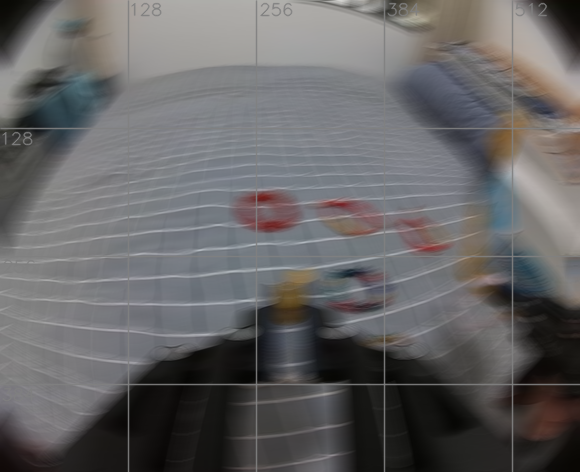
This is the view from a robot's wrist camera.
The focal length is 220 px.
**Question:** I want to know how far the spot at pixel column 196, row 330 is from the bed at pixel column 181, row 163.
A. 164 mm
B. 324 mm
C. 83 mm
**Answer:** B.

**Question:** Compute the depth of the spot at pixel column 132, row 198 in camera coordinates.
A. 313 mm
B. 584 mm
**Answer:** A.

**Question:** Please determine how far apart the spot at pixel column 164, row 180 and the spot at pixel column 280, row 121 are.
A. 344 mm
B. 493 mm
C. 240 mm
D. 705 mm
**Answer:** A.

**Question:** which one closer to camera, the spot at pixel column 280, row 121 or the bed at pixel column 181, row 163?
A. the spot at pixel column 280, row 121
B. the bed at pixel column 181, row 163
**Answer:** B.

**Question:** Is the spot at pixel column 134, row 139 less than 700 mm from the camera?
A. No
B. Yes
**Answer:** B.

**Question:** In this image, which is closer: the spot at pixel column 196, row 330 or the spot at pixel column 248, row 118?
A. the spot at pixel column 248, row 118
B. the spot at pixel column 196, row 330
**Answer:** B.

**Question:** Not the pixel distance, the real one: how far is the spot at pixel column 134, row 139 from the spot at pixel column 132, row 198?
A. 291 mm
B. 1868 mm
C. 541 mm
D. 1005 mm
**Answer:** A.

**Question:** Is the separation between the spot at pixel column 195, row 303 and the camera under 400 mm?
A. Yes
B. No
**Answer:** A.

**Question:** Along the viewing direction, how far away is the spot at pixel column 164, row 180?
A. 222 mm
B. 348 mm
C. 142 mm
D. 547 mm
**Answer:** B.

